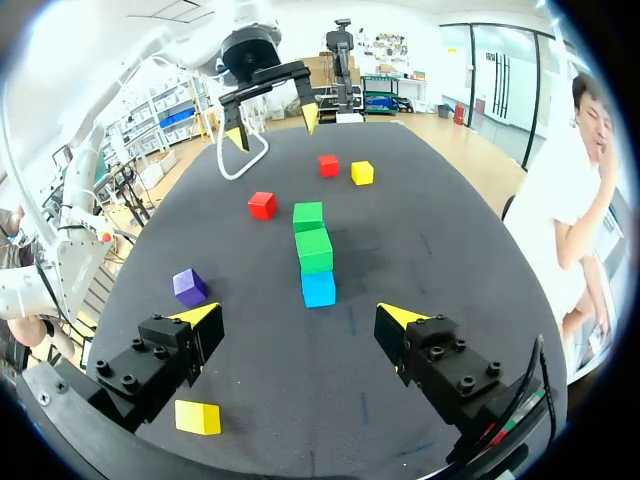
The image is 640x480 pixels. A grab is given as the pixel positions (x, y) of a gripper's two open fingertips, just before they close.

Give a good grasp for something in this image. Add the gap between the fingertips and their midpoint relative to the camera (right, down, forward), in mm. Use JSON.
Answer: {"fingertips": [[290, 274], [344, 267]], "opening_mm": 52, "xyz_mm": [11, 37, 203]}

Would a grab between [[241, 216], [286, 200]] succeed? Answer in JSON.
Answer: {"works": true}

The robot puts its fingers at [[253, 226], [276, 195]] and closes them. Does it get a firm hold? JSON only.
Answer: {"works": true}

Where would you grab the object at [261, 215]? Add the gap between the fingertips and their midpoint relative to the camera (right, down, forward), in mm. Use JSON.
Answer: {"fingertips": [[245, 208], [282, 212]], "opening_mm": 65, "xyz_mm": [-65, -33, 318]}

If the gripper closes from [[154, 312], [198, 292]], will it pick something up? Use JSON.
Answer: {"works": false, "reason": "finger_hits_object"}

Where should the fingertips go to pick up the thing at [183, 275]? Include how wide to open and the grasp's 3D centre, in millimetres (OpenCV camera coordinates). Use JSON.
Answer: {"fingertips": [[172, 314], [215, 269]], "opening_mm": 80, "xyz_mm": [-135, 72, 223]}

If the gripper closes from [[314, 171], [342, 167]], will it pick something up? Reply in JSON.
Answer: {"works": true}

